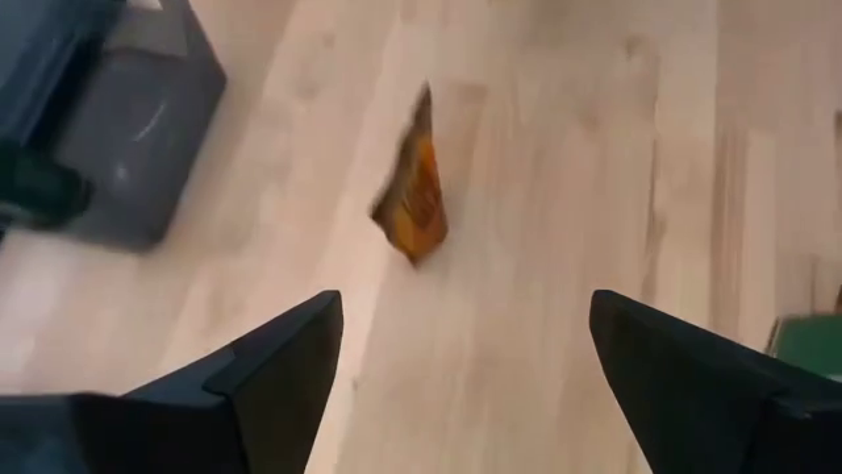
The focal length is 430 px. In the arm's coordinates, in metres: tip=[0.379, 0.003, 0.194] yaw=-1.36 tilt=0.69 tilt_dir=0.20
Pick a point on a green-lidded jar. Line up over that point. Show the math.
Green-lidded jar: at (45, 191)
Where the gripper would land: (438, 362)
Offset right in the picture ≈ -0.274 m
Offset up in the picture ≈ 0.112 m
Picture right, in the arm's axes = (cos(yaw), sin(yaw)) = (cos(-1.36), sin(-1.36)) = (0.209, -0.978)
Picture up, in the arm's axes = (-sin(yaw), cos(yaw)) = (0.978, 0.209)
Move = offset right · picture right + offset up · picture up = -0.274 · (0.209, -0.978) + 0.112 · (0.978, 0.209) = (0.052, 0.291) m
New position = tip + move = (0.379, 0.003) + (0.052, 0.291) = (0.431, 0.294) m
Length of the move = √(0.052² + 0.291²) = 0.296 m
Already lined up (within 0.02 m)? 0.296 ≥ 0.02, so no
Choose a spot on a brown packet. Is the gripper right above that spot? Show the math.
Brown packet: at (408, 211)
Where the gripper would land: (438, 362)
Offset right in the picture ≈ -0.019 m
Offset up in the picture ≈ 0.082 m
Picture right, in the arm's axes = (cos(yaw), sin(yaw)) = (cos(-1.36), sin(-1.36)) = (0.209, -0.978)
Picture up, in the arm's axes = (-sin(yaw), cos(yaw)) = (0.978, 0.209)
Move = offset right · picture right + offset up · picture up = -0.019 · (0.209, -0.978) + 0.082 · (0.978, 0.209) = (0.076, 0.036) m
New position = tip + move = (0.379, 0.003) + (0.076, 0.036) = (0.455, 0.039) m
Length of the move = √(0.076² + 0.036²) = 0.084 m
Lined up (within 0.02 m)? 0.084 ≥ 0.02, so no
